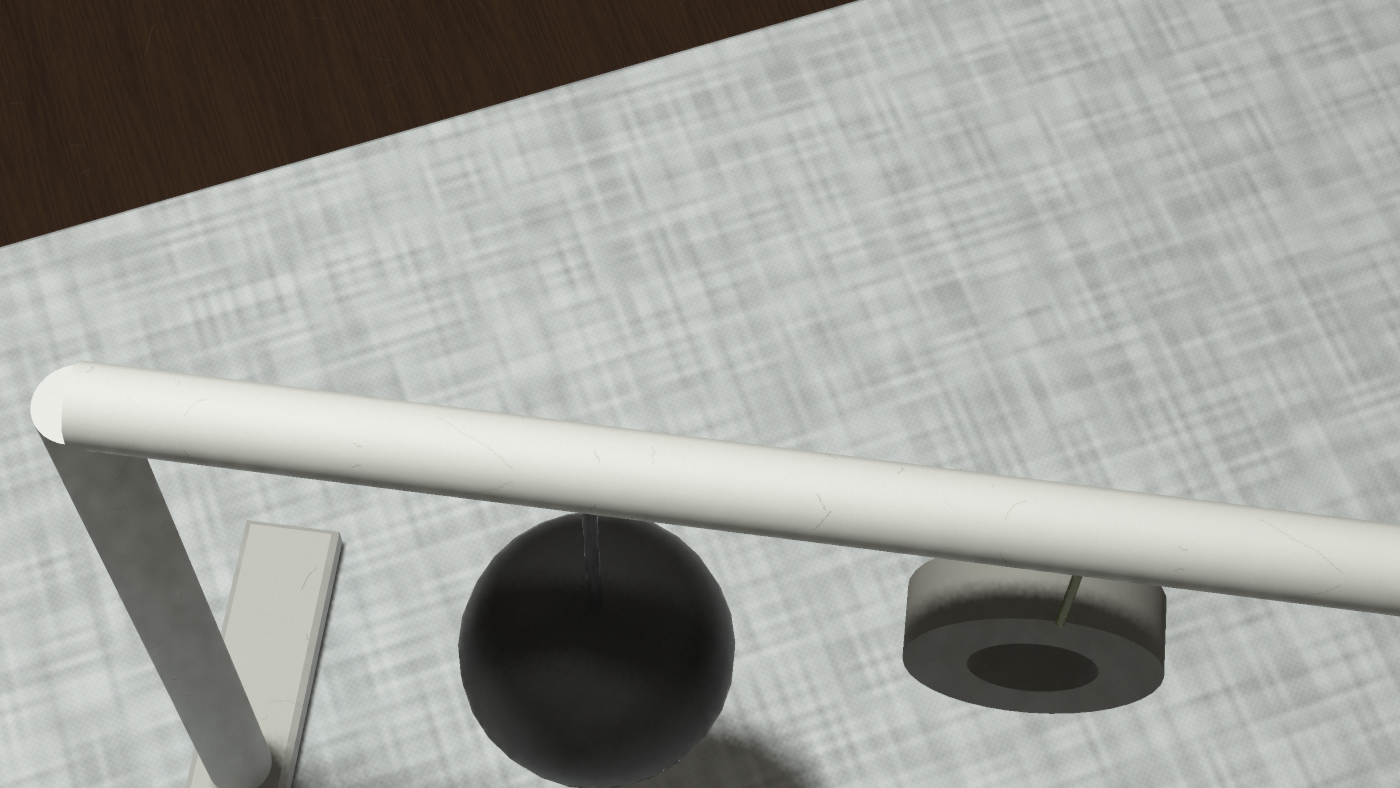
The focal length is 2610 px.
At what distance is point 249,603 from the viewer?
815 millimetres

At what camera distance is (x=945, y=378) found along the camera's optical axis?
34.11 inches

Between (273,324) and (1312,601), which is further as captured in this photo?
(273,324)

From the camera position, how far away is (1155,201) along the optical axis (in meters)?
0.898

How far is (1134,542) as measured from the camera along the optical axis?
0.551 meters

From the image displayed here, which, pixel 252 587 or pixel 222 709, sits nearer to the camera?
pixel 222 709

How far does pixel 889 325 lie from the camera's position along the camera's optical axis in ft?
2.871

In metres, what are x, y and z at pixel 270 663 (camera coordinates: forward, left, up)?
(0.806, 0.133, -0.083)

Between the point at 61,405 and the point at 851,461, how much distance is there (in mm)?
173

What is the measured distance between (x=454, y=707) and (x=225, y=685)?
0.112 meters

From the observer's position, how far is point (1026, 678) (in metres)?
0.651

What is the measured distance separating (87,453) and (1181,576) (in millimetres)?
238

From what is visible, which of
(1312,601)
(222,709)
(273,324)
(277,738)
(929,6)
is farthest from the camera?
(929,6)

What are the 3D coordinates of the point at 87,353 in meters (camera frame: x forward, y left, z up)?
(0.867, 0.203, 0.013)

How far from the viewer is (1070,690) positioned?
25.45 inches

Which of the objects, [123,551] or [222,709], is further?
[222,709]

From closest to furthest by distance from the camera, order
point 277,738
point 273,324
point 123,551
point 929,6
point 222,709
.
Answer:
point 123,551 → point 222,709 → point 277,738 → point 273,324 → point 929,6

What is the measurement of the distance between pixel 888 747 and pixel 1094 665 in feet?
0.585

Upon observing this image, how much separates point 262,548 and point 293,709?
0.055m

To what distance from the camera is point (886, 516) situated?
0.553 meters

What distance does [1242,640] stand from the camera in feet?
2.711

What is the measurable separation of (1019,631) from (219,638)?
0.724ft

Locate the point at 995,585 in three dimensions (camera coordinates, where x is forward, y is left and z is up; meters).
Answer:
(0.614, -0.070, -0.045)
